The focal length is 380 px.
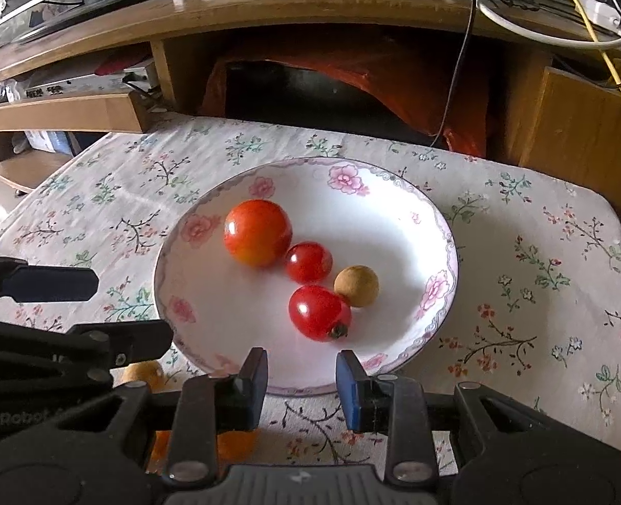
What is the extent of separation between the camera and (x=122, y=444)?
0.190ft

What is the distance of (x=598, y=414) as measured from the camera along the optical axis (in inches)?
6.17

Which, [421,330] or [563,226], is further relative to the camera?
[563,226]

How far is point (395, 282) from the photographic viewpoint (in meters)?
0.23

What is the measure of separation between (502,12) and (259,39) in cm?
30.9

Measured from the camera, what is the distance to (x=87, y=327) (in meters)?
0.12

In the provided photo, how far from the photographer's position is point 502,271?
0.778ft

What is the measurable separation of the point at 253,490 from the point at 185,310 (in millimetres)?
179

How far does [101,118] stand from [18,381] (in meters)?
0.45

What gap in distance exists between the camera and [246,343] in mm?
213

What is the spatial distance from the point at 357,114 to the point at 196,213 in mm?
257

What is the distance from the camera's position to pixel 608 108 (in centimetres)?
22.9

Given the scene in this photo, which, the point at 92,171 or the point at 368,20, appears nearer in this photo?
the point at 368,20

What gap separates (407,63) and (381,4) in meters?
0.13

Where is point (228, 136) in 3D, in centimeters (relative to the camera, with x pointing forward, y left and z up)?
(39.0, 8.7, 12.5)

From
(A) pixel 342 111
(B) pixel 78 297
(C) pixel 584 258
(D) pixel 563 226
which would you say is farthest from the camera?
(A) pixel 342 111

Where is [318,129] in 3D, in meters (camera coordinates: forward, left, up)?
(0.384, -0.009, 0.128)

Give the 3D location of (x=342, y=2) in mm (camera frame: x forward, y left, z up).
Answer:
(286, -29, 222)

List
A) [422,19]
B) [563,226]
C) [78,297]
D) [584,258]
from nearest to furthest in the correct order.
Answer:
[78,297] → [584,258] → [563,226] → [422,19]

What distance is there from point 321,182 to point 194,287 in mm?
122

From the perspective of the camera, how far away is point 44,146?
2.332 feet

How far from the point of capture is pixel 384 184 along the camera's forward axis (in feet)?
0.87

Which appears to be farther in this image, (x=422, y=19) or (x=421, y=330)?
(x=422, y=19)
